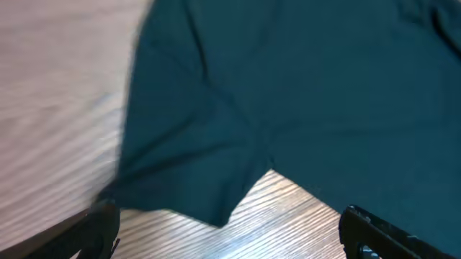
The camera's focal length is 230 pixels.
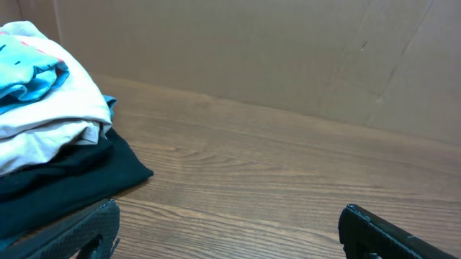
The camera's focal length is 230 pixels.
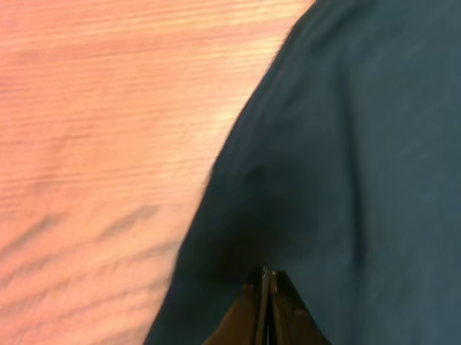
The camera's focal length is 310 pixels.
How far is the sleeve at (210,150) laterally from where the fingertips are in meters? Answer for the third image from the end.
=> Left 0.023 m
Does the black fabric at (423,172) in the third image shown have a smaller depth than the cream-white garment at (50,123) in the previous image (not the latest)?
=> Yes
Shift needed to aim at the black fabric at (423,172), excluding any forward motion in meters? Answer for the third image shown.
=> Right 0.079 m, up 0.003 m
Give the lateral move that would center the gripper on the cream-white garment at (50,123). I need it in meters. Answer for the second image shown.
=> Left 0.188 m
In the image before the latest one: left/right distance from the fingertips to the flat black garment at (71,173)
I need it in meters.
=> Left 0.179 m
